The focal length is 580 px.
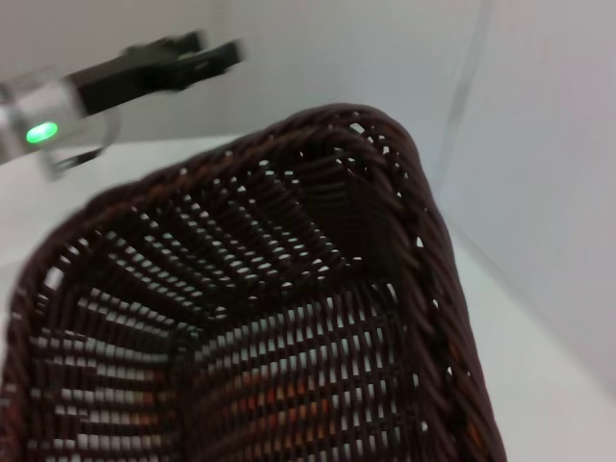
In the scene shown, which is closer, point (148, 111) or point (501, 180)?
point (501, 180)

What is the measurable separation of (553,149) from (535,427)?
0.250 metres

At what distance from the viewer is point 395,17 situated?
2.366 feet

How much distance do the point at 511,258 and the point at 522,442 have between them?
219mm

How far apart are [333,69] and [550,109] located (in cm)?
39.7

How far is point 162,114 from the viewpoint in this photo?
0.978 metres

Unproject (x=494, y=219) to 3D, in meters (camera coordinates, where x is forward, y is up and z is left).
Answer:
(0.660, 0.014, -0.203)

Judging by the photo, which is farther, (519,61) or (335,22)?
(335,22)

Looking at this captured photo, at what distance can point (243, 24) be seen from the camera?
38.23 inches

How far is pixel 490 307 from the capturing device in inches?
23.90

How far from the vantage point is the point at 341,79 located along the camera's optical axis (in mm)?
864

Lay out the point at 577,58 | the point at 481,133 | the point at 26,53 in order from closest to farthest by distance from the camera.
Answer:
1. the point at 577,58
2. the point at 481,133
3. the point at 26,53

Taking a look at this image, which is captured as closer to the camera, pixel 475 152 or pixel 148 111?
pixel 475 152

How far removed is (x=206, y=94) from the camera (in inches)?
39.38

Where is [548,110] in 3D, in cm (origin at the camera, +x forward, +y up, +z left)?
(54.4, 11.3, -21.6)

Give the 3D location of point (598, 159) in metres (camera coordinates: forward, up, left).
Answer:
(0.501, 0.062, -0.242)

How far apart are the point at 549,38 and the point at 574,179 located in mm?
128

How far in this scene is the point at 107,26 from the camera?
87.2cm

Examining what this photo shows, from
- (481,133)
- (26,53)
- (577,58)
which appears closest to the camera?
(577,58)

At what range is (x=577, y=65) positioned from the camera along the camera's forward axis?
0.502m

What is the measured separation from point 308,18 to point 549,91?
434 mm

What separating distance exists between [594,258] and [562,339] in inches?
3.60

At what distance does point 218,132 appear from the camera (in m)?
1.058
